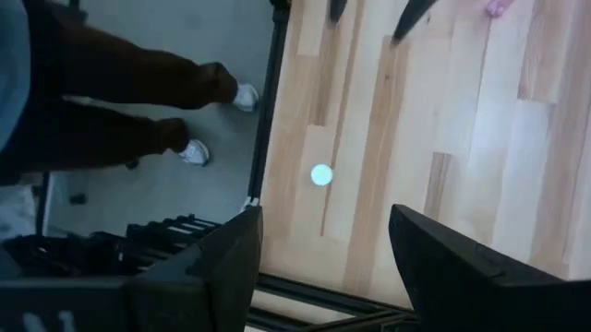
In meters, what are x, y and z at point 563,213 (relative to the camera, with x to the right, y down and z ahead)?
(0.324, 0.058, 0.362)

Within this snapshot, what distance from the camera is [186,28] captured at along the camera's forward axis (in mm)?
1360

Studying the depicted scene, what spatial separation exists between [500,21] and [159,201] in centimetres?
141.3

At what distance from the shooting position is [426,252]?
0.262 feet

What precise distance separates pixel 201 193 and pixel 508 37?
1223mm

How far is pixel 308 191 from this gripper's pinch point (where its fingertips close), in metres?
0.33

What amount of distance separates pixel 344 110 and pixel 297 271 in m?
0.24

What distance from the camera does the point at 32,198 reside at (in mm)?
1588

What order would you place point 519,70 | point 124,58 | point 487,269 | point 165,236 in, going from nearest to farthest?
point 487,269 < point 519,70 < point 165,236 < point 124,58

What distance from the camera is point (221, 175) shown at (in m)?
1.32

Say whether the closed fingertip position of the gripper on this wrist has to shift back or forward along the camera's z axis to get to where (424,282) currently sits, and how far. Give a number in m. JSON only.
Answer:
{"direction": "back", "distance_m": 0.027}

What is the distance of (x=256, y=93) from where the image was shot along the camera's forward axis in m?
1.24

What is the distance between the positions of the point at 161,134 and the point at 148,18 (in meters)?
0.71

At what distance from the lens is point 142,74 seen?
78.1 cm

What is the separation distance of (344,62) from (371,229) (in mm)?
239

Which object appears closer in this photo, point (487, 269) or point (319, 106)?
point (487, 269)

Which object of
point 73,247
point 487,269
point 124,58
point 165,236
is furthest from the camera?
point 124,58

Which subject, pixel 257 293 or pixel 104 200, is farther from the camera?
pixel 104 200

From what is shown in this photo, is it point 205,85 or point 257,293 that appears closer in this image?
point 257,293

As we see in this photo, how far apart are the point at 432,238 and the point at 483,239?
373 millimetres

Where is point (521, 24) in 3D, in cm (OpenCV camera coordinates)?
(28.3, -18.1, 37.7)

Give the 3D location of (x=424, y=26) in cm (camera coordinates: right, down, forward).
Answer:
(17.1, -19.1, 40.4)

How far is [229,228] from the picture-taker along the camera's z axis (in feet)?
0.28

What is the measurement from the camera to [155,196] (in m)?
1.41

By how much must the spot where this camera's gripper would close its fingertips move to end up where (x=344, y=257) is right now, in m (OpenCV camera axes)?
(0.055, 0.110, 0.312)

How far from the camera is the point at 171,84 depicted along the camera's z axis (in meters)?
0.87

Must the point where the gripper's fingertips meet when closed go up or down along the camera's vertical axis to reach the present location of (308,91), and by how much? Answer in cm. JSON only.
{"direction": "up", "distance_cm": 12.8}
